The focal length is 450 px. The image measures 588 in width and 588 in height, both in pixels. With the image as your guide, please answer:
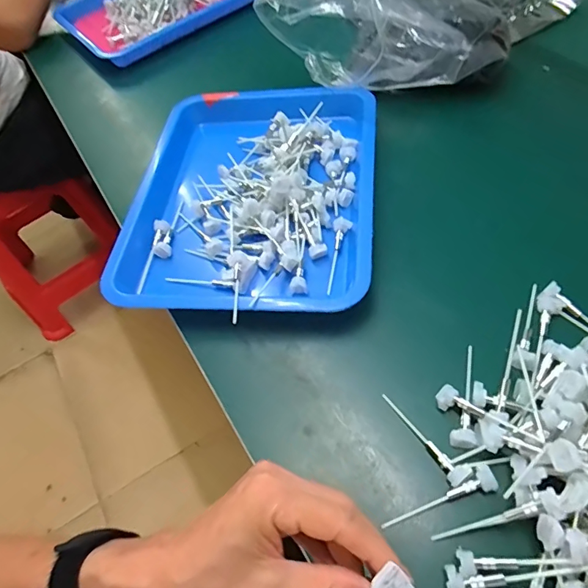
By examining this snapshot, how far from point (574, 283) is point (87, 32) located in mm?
901

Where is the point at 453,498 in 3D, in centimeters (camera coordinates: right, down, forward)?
(11.4, 14.6, 32.4)

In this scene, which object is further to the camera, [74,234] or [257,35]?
[74,234]

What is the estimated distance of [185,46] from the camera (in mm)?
798

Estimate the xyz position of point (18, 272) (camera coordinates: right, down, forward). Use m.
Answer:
(-0.764, -0.060, 1.259)

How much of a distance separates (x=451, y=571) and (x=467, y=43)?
54.4cm

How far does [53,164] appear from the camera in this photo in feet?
3.40

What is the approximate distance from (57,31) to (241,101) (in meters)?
0.52

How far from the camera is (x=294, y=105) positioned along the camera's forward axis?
589 mm

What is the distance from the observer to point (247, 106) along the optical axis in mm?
613

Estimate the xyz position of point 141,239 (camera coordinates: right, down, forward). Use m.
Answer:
(-0.171, -0.061, 0.511)

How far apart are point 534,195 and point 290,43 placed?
37.6 centimetres

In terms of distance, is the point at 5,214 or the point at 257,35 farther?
the point at 5,214

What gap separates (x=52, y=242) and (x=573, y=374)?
173.4cm

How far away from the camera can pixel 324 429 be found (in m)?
0.37

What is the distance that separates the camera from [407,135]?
60.3 centimetres

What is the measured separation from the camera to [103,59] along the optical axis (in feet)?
2.49

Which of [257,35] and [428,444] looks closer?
[428,444]

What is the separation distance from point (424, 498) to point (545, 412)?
107mm

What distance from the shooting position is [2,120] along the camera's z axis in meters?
0.96

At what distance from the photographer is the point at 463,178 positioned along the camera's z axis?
1.953 ft

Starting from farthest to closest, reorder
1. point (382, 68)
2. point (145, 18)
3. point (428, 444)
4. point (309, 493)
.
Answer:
point (145, 18), point (382, 68), point (428, 444), point (309, 493)

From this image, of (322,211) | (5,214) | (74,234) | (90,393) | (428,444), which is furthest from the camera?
(74,234)
